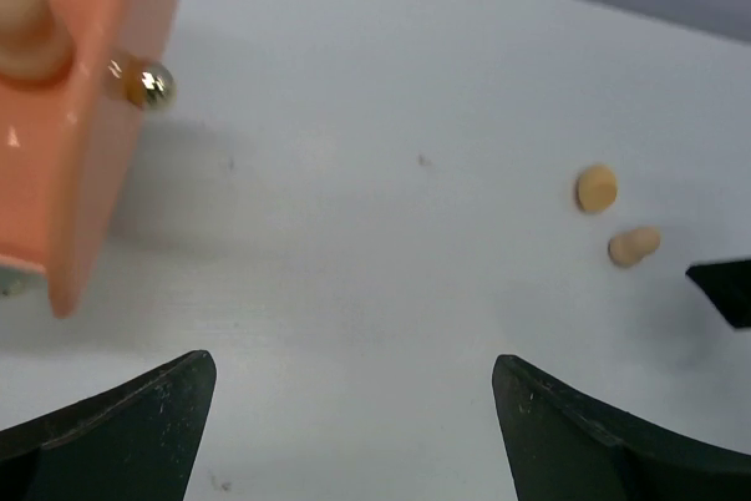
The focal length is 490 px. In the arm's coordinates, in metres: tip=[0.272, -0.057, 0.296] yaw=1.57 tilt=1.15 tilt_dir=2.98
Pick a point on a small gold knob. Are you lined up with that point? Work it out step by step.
Small gold knob: at (153, 85)
Where the gripper would land if it went straight down: (254, 400)
Gap right in the picture: about -0.074 m
Gap up in the picture: about 0.123 m
Picture right, in the arm's axes = (cos(yaw), sin(yaw)) = (cos(1.57), sin(1.57)) = (0.001, 1.000)
Picture up, in the arm's axes = (-sin(yaw), cos(yaw)) = (-1.000, 0.001)
Move = gap right * picture right + gap up * picture up = -0.074 * (0.001, 1.000) + 0.123 * (-1.000, 0.001) = (-0.123, -0.074) m
Goal = tip + move = (0.272, -0.057) + (-0.123, -0.074) = (0.149, -0.131) m
Length of the move = sqrt((-0.123)^2 + (-0.074)^2) = 0.144 m
Lined up (within 0.02 m)? 0.144 >= 0.02, so no
